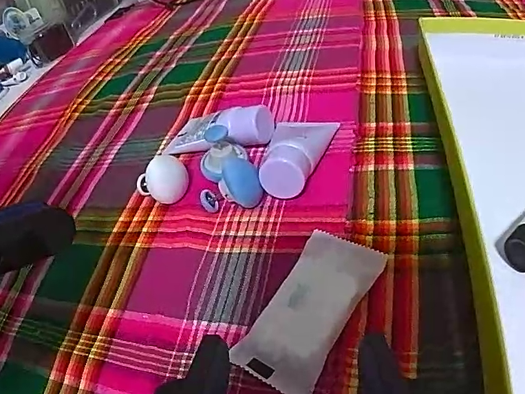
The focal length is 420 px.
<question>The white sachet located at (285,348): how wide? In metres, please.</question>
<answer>My estimate is 0.030 m.</answer>
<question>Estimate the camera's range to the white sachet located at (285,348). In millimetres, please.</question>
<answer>Depth: 154 mm.</answer>
